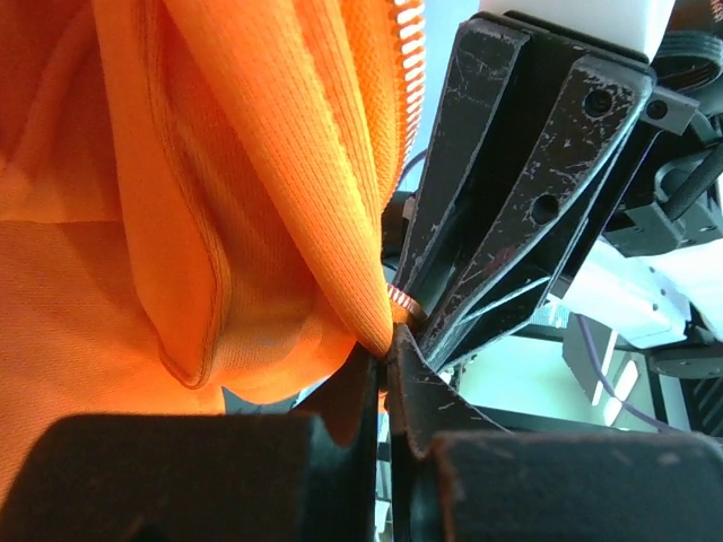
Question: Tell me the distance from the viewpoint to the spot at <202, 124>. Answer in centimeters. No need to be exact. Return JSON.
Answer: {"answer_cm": 10}

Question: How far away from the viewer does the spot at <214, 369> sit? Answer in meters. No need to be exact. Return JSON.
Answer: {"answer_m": 0.14}

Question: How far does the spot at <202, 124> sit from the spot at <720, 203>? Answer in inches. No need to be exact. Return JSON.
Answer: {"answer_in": 12}

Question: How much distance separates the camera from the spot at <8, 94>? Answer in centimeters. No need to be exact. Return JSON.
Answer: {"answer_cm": 11}

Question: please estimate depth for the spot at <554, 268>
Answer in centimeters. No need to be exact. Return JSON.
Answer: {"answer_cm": 18}

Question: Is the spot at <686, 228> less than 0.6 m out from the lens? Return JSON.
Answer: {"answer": true}

